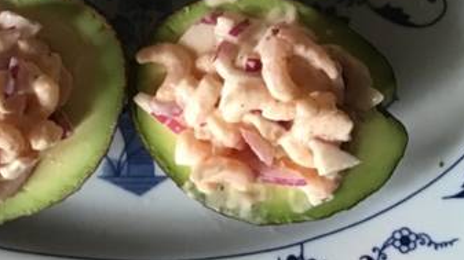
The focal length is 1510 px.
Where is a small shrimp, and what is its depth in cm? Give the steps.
Location: (289, 72)
Endpoints: (259, 43), (340, 90)
Apparent size = sqrt((340 - 259)^2 + (90 - 43)^2) = 94 px
Physical size: about 3.1 cm
Distance from the camera = focal length * physical size / apparent size = 1510 * 3.1 / 94 = 49.8 cm
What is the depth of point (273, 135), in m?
0.50
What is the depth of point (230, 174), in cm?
50.6
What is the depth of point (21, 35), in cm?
51.2
